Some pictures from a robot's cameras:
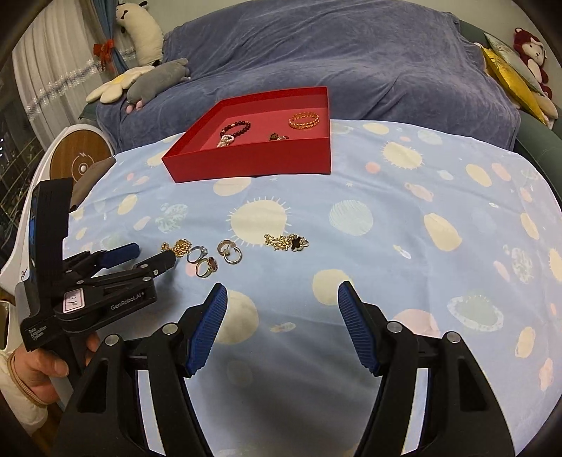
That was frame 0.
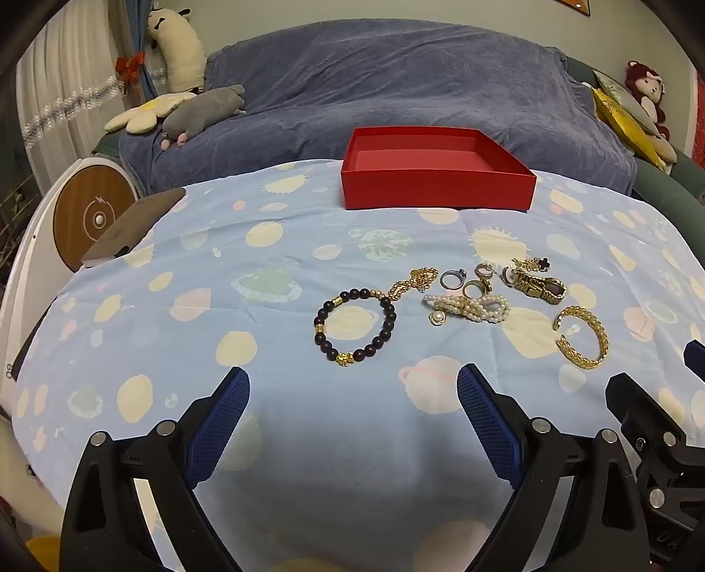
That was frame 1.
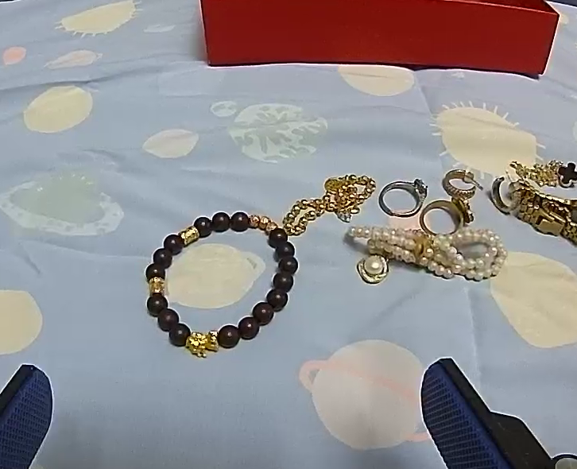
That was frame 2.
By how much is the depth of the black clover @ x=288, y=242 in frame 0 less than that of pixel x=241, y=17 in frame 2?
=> 7.4 centimeters
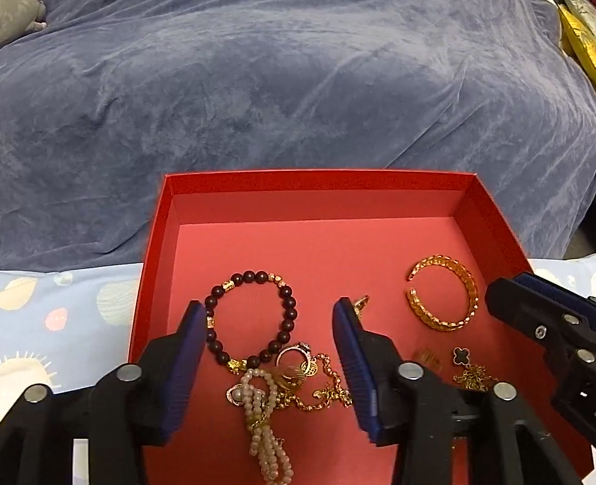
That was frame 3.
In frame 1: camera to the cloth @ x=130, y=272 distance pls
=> about 28.4 centimeters
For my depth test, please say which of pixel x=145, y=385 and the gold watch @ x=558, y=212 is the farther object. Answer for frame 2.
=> the gold watch @ x=558, y=212
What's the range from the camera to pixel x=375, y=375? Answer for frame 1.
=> about 17.1 centimeters
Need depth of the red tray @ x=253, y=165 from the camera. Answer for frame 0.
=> about 26.4 centimeters
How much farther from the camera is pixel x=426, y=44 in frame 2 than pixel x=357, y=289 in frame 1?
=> 6.9 centimeters
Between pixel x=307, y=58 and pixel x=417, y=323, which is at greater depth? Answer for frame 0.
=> pixel x=307, y=58
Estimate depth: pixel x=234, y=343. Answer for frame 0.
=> about 15.1 centimeters
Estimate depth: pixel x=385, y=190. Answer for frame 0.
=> about 22.6 centimeters
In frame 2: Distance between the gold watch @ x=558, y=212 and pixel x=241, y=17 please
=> about 21.0 centimeters
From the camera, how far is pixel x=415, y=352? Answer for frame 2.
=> about 17.5 centimeters
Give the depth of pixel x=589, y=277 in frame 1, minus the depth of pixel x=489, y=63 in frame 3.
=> -40.1 centimeters
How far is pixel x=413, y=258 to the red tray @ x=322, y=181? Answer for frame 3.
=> about 9.0 centimeters
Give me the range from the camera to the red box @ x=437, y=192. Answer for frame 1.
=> about 29.5 centimeters
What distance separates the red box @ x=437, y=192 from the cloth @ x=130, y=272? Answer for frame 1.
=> about 40.7 centimeters
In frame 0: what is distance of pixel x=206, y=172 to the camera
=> about 28.3 centimeters
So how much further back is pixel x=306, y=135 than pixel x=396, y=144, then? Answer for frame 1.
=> about 32.7 centimeters
